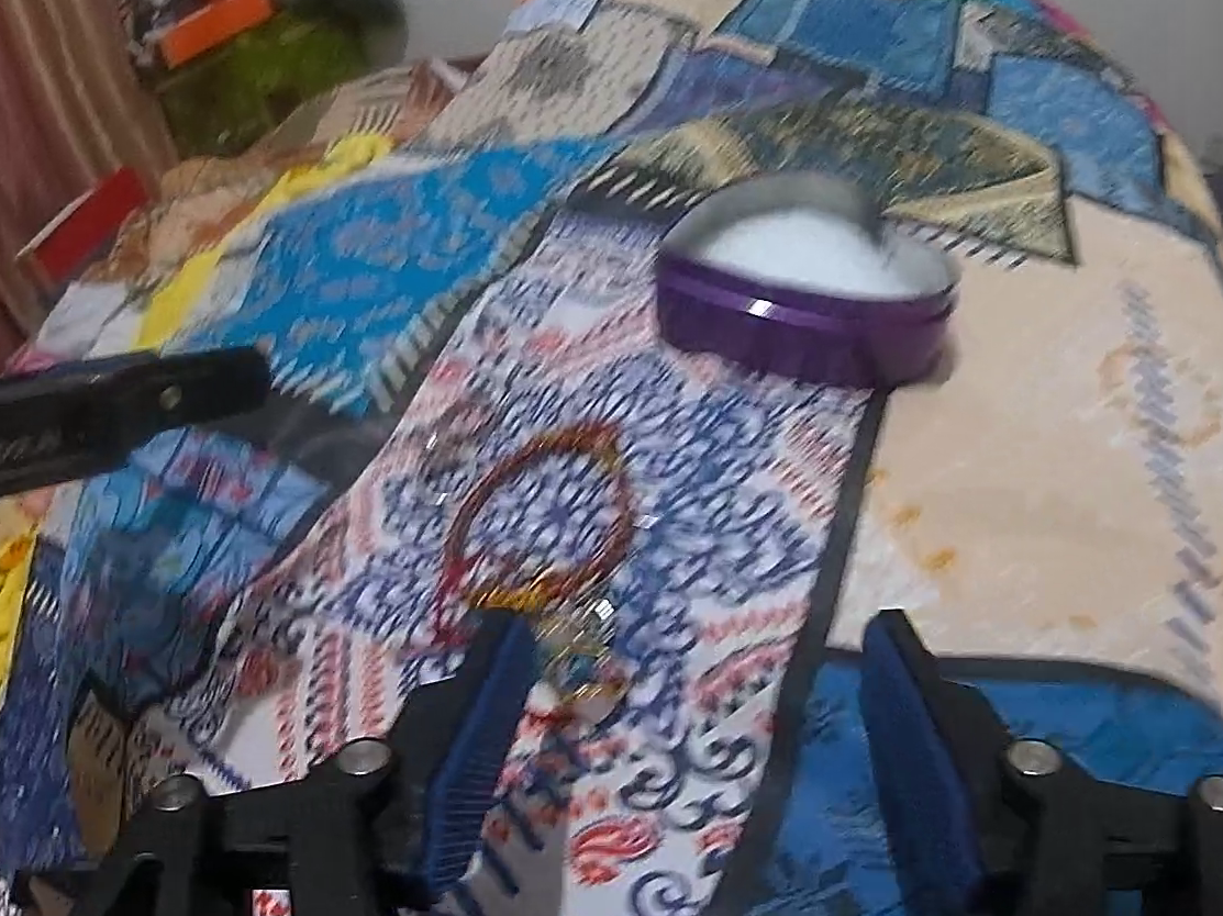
Input: how wide is the purple heart-shaped jewelry box at pixel (805, 308), more than 8.5 inches?
1. Yes
2. No
Output: 2. No
Input: Please report the distance between the lens and the purple heart-shaped jewelry box at pixel (805, 308).
1. 4 inches
2. 8 inches
Output: 2. 8 inches
